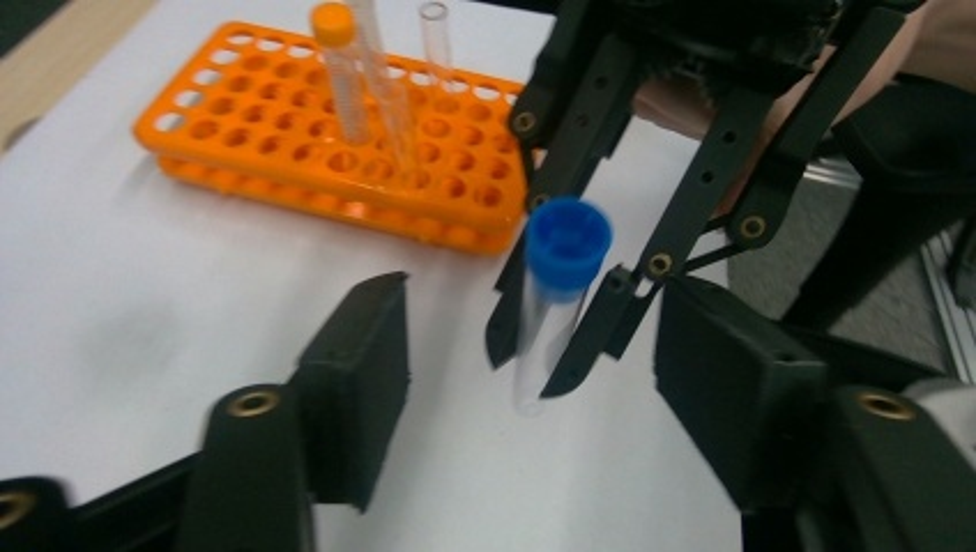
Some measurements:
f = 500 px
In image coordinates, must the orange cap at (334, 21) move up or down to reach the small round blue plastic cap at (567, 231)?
down
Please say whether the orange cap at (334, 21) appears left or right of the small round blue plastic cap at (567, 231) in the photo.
left
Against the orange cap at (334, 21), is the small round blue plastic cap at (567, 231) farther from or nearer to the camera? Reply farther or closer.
closer
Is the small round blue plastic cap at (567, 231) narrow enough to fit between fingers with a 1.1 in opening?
yes
